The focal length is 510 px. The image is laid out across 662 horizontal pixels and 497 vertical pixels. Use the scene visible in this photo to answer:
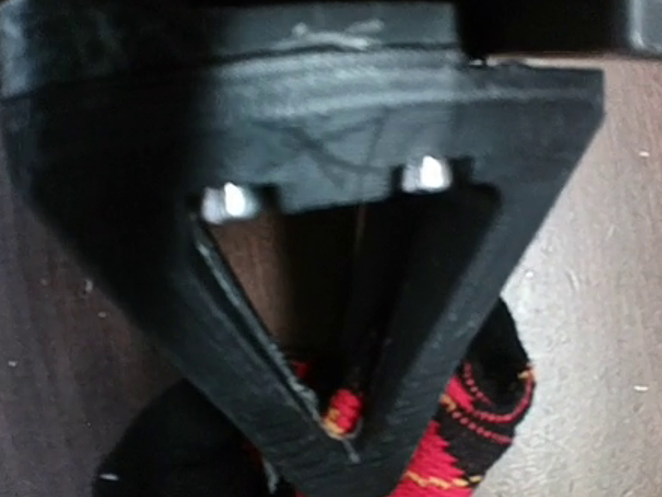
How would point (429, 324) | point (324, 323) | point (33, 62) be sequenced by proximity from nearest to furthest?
point (33, 62)
point (429, 324)
point (324, 323)

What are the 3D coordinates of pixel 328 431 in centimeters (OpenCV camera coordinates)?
(-0.1, 2.9, 7.6)

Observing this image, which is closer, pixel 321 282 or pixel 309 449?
pixel 309 449

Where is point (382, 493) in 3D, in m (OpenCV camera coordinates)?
(0.008, 0.043, 0.082)

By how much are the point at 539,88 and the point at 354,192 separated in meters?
0.024

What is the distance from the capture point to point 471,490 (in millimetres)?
84

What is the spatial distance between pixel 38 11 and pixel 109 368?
0.094 metres

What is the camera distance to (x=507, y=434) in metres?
0.084

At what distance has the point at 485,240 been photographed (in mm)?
61

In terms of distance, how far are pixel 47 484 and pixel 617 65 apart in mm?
189

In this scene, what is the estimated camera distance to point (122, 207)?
1.62 inches

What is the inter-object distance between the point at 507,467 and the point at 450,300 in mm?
73

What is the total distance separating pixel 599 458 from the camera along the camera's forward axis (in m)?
0.114

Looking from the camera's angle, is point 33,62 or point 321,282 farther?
point 321,282

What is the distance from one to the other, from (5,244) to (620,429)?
167 millimetres

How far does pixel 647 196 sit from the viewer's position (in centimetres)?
11.8

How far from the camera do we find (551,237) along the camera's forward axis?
0.116 meters

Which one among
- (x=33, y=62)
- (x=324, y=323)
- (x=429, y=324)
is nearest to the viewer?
(x=33, y=62)

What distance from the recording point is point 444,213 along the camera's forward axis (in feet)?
0.220

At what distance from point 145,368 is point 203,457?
31 millimetres

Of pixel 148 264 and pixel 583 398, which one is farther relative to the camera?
pixel 583 398

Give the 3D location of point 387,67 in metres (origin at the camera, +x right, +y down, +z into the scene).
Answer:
(0.005, -0.017, 0.045)

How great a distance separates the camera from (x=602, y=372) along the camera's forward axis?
115mm
